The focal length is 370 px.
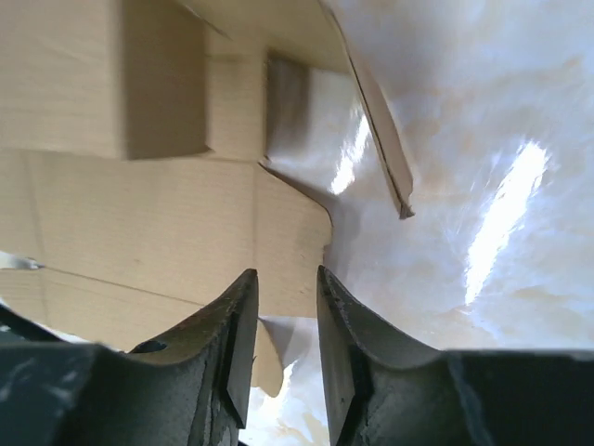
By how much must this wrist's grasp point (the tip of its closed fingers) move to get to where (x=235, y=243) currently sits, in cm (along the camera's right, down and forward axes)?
(-3.1, -1.0, 5.5)

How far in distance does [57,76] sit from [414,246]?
0.500 ft

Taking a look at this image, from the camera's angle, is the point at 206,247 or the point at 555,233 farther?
the point at 206,247

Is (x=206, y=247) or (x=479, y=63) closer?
(x=479, y=63)

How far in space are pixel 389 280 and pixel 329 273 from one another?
58mm

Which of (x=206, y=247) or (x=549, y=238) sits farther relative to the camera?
(x=206, y=247)

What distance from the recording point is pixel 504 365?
0.03m

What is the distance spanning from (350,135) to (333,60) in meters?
0.03

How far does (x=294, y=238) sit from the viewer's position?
19.2cm

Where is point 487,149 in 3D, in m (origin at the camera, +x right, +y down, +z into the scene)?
(0.080, -0.032, 0.151)

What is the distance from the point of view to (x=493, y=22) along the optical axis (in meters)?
0.14

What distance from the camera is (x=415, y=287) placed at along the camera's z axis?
17.8cm

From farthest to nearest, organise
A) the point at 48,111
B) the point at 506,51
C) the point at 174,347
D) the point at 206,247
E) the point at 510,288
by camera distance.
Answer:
the point at 206,247 → the point at 510,288 → the point at 506,51 → the point at 48,111 → the point at 174,347

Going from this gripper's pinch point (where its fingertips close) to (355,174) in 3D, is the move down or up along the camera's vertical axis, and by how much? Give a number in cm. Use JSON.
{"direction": "up", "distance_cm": 4.5}

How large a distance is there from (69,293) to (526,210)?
0.29 m

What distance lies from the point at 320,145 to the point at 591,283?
0.13m

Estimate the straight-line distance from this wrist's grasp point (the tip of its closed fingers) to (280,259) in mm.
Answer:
49

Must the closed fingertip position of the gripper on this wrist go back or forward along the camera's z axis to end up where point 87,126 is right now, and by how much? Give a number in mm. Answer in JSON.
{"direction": "back", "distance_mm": 43}

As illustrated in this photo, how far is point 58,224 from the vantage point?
0.815 feet

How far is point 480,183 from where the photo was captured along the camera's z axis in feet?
0.51

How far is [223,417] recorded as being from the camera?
67mm

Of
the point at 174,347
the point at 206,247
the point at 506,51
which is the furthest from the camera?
the point at 206,247

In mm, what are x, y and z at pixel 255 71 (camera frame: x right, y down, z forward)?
(-20, -74, 174)

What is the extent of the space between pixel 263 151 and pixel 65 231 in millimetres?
161

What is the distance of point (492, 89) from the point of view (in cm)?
14.5

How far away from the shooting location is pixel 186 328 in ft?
0.28

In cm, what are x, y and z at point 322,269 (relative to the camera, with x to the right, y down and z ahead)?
(1.0, 1.7, 14.3)
